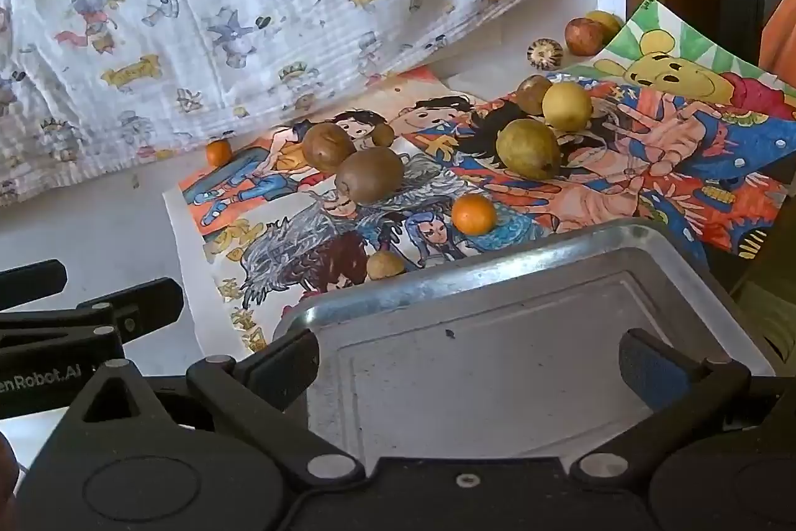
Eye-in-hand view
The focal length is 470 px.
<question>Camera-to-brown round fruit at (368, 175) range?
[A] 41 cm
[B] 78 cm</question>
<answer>A</answer>
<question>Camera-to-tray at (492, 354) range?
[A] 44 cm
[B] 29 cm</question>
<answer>B</answer>
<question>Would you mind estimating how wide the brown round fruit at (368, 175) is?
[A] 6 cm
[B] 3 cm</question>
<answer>A</answer>
